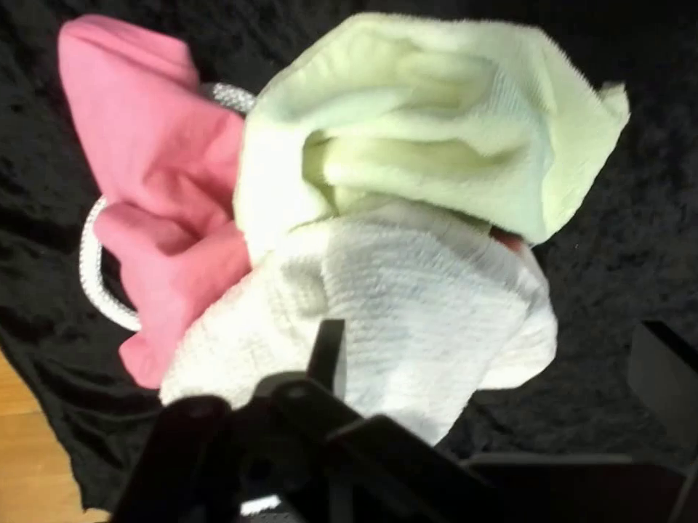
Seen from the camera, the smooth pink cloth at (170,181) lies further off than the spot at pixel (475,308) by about 7.2 cm.
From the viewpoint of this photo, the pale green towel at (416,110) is 26.0 cm away.
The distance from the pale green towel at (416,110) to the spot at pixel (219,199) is 13.4 cm.
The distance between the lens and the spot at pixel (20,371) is 47.7 cm.
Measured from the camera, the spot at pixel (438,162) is 25.6 cm away.
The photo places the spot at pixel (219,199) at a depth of 32.7 cm.
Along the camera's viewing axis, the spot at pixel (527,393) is 42.5 cm out.
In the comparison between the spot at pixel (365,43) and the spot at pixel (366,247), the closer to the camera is the spot at pixel (366,247).
